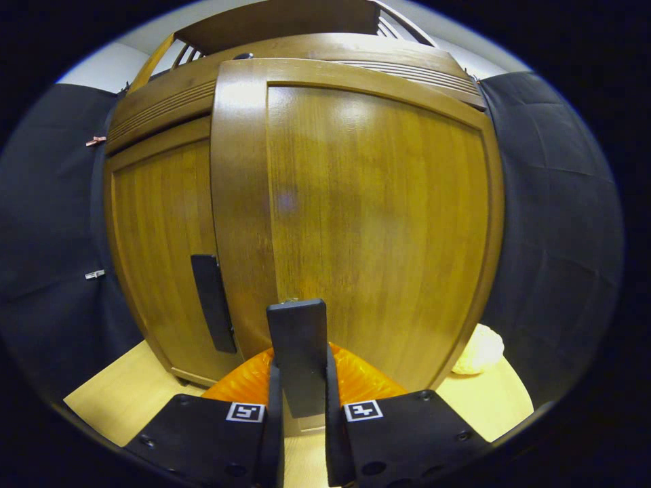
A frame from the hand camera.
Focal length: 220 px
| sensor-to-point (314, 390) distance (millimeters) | 113 |
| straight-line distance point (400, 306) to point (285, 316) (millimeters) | 137 |
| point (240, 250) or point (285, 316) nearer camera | point (285, 316) |
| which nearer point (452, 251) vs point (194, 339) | point (452, 251) |
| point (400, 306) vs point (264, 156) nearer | point (264, 156) |
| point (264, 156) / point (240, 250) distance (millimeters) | 69 |
